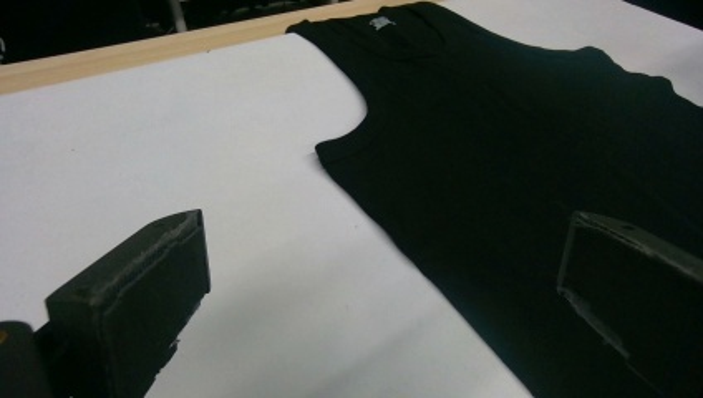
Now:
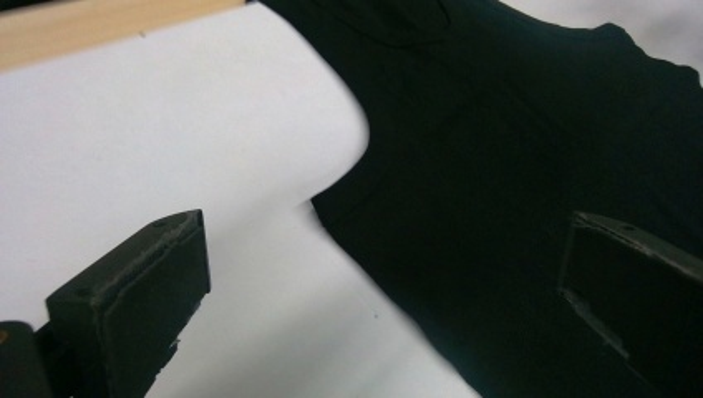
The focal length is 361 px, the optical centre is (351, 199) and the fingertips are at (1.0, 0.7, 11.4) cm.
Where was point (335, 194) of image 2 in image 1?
[334, 144]
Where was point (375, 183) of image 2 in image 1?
[367, 141]
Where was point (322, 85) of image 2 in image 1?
[335, 83]
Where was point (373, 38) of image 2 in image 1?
[379, 54]
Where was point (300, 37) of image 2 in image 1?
[322, 53]
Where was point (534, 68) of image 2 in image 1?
[514, 76]
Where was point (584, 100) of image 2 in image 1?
[558, 98]
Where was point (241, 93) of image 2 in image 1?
[272, 87]
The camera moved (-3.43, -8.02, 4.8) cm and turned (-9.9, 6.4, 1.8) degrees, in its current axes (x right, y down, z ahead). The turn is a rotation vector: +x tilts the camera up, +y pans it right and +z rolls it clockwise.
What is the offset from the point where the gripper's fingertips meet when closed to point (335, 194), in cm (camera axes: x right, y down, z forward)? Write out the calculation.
Match in image 1: (334, 144)
Lens distortion: small
With the camera's turn undone = (334, 144) rotated by (9.9, -6.4, -1.8) degrees = (289, 78)
Parallax in y = 78 - 194 = -116 px
Pixels from centre = 78 - 199 = -121 px
Depth = (focal length * move down - pixels from centre * move ahead) / parallax = (361 * (-8.02) - (-121) * 4.8) / (-116) = (-2895.22 - (-580.8)) / (-116) = -2314.42 / (-116) = 20.0 cm
Right of the camera = (x - centre x) * depth / focal length = (335 - 351) * 20.0 / 361 = -0.9 cm
Down from the camera = (y - centre y) * depth / focal length = (194 - 199) * 20.0 / 361 = -0.3 cm
From the fingertips = (right, down, depth) - fingertips = (-0.9, -0.3, 20.0) - (1.0, 0.7, 11.4) = (-1.9, -1.0, 8.6) cm
Between the fingers? no
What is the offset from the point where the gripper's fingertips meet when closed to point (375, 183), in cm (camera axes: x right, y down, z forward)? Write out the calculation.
Match in image 1: (367, 141)
Lens distortion: small
With the camera's turn undone = (367, 141) rotated by (9.9, -6.4, -1.8) degrees = (323, 74)
Parallax in y = 74 - 183 = -109 px
Pixels from centre = 74 - 199 = -125 px
Depth = (focal length * move down - pixels from centre * move ahead) / parallax = (361 * (-8.02) - (-125) * 4.8) / (-109) = (-2895.22 - (-600)) / (-109) = -2295.22 / (-109) = 21.1 cm
Right of the camera = (x - centre x) * depth / focal length = (375 - 351) * 21.1 / 361 = 1.4 cm
Down from the camera = (y - centre y) * depth / focal length = (183 - 199) * 21.1 / 361 = -0.9 cm
From the fingertips = (right, down, depth) - fingertips = (1.4, -0.9, 21.1) - (1.0, 0.7, 11.4) = (0.4, -1.6, 9.7) cm
Between the fingers? no
